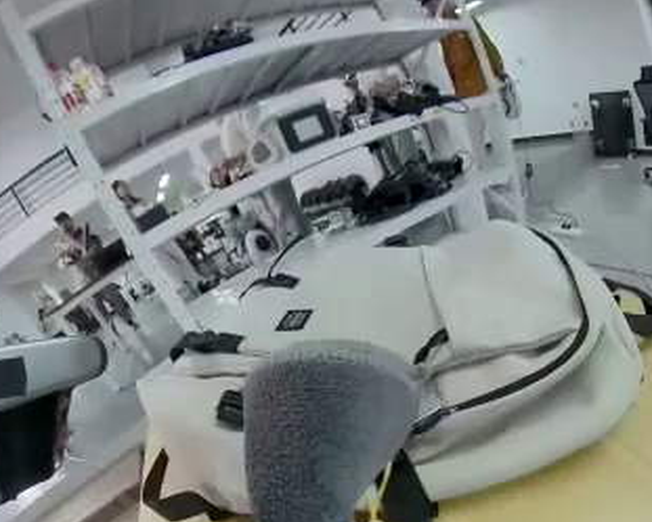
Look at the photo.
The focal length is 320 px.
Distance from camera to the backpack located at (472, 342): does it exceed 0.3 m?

no

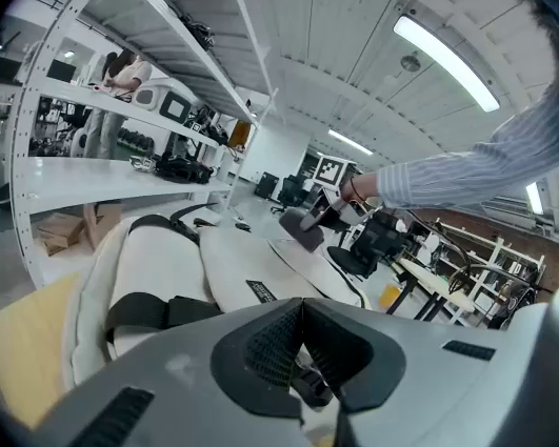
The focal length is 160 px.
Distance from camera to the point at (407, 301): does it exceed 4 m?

no

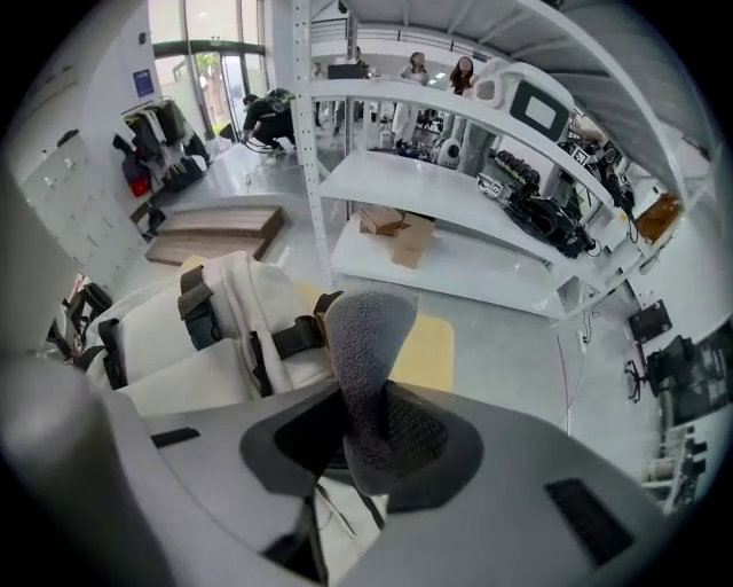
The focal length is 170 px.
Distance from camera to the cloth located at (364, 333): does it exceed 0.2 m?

no

